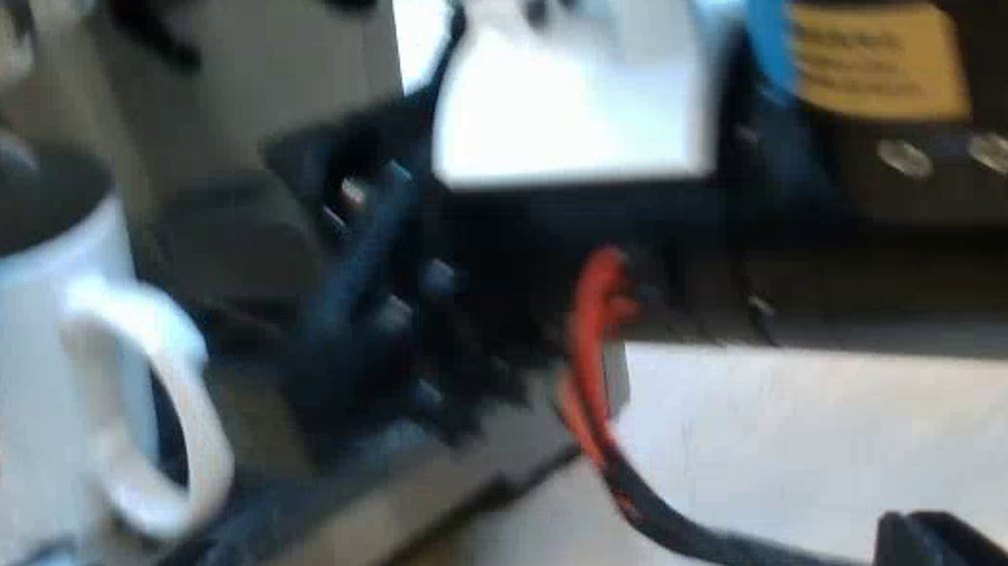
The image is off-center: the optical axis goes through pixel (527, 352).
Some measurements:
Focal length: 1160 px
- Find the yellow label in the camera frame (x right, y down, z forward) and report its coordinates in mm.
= [45, -38, 152]
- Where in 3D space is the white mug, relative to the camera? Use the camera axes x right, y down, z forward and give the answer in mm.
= [-118, -5, 309]
